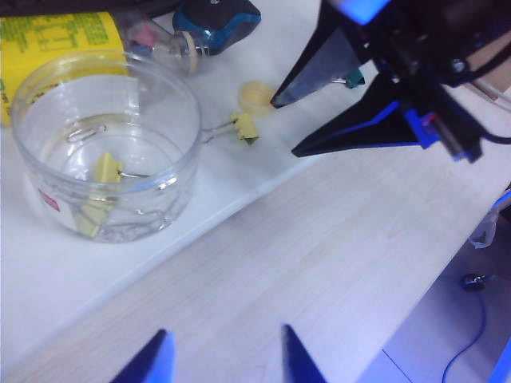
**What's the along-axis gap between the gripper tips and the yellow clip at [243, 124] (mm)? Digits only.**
218

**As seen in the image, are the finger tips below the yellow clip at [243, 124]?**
yes

